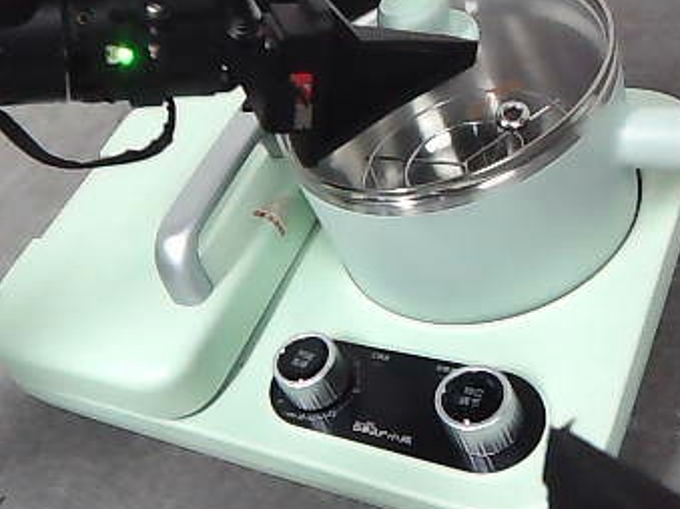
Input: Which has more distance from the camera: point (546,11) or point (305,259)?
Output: That's point (305,259).
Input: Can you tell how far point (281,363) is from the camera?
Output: 43.7 cm.
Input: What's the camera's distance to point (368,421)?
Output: 42.0 cm from the camera.
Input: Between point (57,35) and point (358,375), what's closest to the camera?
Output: The closer one is point (57,35).
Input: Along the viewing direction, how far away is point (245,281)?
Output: About 47.3 cm from the camera.
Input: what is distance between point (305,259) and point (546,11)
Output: Somewhere around 17.8 cm.
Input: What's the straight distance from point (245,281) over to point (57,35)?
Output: Estimated: 18.6 cm.
